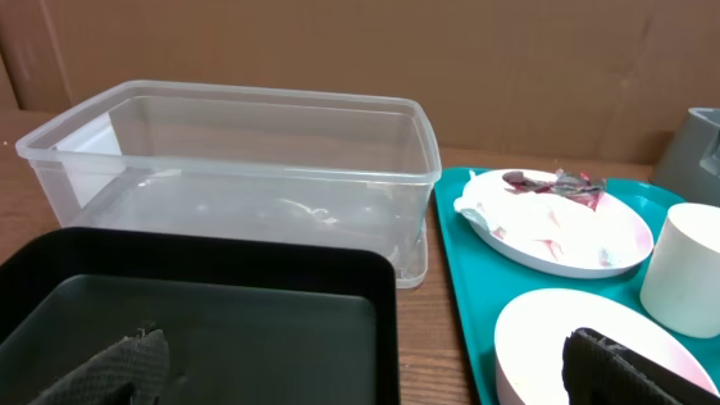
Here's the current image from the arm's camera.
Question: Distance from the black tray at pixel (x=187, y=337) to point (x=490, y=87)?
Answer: 0.48 m

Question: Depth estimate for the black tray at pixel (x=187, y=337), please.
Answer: 0.29 m

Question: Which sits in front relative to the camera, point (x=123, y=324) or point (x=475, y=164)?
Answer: point (x=123, y=324)

